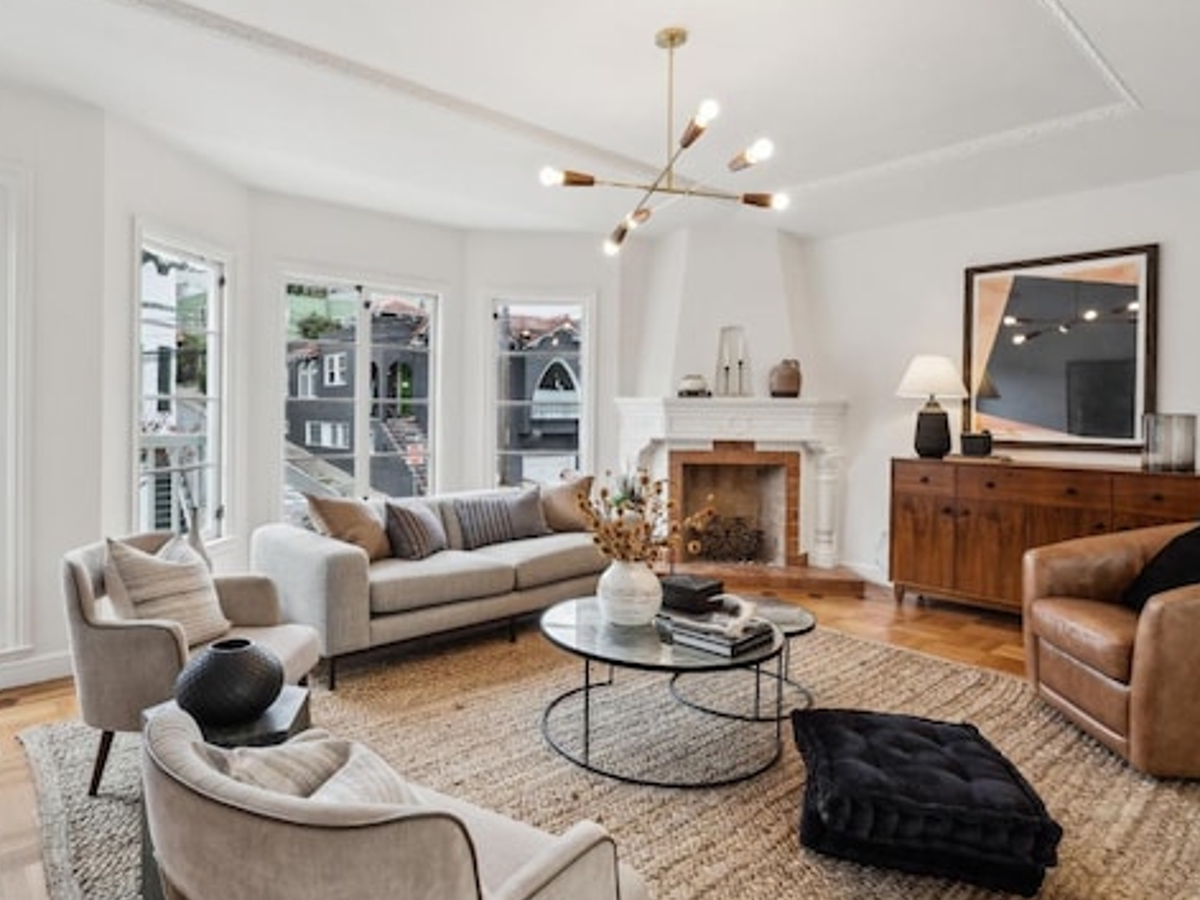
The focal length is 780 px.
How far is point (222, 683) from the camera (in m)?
1.76
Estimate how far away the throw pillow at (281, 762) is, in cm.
130.0
